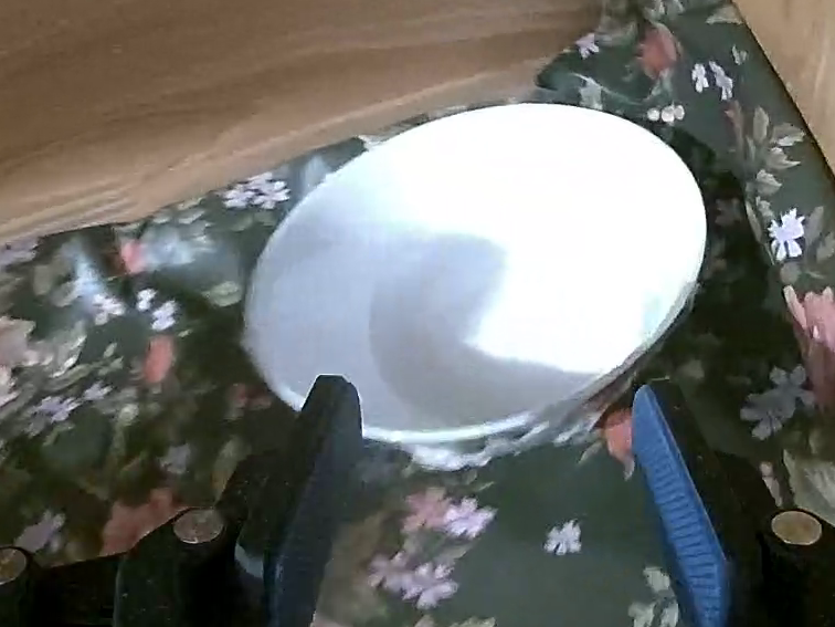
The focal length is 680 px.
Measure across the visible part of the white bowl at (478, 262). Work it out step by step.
Actual size ≈ 14.5 cm
Edge pixels: (243, 337), (703, 214)
Size in pixels = √((703 - 243)² + (337 - 214)²) = 476 px
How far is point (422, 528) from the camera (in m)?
0.191
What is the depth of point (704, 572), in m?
0.073
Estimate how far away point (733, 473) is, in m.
0.086
